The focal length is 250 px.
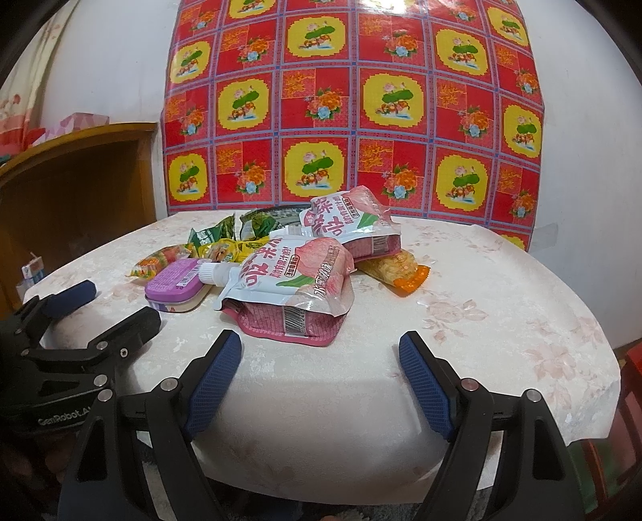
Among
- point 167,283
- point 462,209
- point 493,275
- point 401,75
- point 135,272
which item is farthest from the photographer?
point 462,209

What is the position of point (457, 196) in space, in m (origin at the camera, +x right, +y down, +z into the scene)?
(0.269, -0.143, 0.423)

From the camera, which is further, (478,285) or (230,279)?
(478,285)

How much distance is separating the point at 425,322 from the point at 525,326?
0.080 metres

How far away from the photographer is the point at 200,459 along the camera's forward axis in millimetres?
64

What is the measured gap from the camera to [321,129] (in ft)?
1.345

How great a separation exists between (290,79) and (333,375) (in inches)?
19.52

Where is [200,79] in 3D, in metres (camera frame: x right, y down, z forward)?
(-0.268, -0.420, 0.373)

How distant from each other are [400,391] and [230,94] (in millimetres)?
556

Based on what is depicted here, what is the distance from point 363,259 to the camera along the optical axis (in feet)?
0.612

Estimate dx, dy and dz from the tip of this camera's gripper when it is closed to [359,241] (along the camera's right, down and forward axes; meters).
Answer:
(0.025, -0.056, 0.042)

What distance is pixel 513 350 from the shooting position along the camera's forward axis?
4.33 inches

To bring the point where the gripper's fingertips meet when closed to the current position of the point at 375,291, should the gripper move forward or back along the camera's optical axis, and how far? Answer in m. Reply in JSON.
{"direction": "forward", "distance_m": 0.052}

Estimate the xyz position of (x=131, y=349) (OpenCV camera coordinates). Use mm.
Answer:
(-101, 43, 96)

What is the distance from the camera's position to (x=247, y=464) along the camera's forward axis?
6.6 cm

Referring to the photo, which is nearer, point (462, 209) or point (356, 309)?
point (356, 309)

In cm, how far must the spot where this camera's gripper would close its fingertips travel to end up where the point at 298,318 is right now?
1.9

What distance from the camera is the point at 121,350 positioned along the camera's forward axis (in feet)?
0.292

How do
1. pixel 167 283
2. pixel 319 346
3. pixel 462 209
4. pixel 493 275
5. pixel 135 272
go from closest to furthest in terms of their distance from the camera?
pixel 319 346 < pixel 167 283 < pixel 135 272 < pixel 493 275 < pixel 462 209

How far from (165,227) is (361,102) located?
0.420 metres

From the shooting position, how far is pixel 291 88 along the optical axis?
0.378 metres

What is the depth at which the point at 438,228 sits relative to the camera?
0.355 metres

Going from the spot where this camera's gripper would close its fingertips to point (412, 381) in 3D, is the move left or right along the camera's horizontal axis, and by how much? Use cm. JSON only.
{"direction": "right", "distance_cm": 4.0}

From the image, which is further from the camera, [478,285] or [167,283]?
[478,285]

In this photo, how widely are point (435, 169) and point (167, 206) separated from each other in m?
0.614

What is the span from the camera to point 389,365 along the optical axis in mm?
114

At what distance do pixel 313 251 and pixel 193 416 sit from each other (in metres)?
0.116
